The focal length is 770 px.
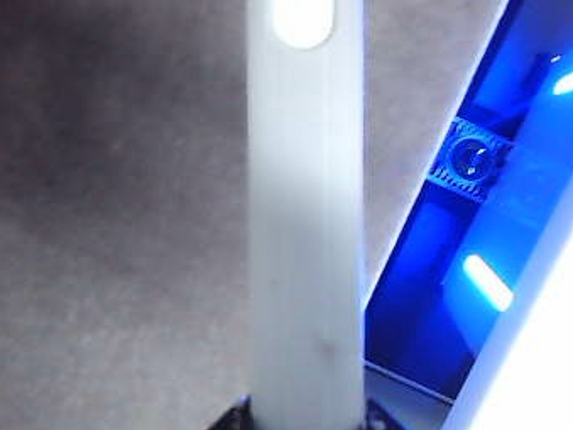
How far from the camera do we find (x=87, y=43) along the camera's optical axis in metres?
0.23

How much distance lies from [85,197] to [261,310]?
13.8 cm

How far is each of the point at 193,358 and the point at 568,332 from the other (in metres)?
0.12

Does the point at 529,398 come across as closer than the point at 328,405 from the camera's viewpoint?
No

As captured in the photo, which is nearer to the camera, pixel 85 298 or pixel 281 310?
pixel 281 310

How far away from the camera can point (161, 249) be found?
239 mm

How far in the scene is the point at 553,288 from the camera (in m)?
0.24

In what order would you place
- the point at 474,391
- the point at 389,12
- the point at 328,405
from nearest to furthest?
the point at 328,405 < the point at 389,12 < the point at 474,391

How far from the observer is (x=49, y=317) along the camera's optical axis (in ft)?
0.79

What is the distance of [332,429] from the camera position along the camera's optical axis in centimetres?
11.2

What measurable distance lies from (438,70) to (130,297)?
117 mm

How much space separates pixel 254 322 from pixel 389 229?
0.13 m

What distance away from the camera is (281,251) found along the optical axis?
0.11 m

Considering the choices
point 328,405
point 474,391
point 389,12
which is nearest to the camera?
point 328,405

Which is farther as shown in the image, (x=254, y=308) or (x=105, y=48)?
(x=105, y=48)

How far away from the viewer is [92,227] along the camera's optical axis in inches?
9.38

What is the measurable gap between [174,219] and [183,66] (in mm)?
46

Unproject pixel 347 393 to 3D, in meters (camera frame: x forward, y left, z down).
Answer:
(0.112, -0.009, 0.026)

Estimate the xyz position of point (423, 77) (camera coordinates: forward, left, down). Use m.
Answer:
(0.235, -0.041, -0.041)

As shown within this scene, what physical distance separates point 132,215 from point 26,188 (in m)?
0.03

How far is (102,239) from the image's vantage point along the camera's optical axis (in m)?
0.24

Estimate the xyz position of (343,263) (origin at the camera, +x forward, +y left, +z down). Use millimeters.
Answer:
(112, -8, 7)

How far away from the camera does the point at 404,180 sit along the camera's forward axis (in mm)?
238
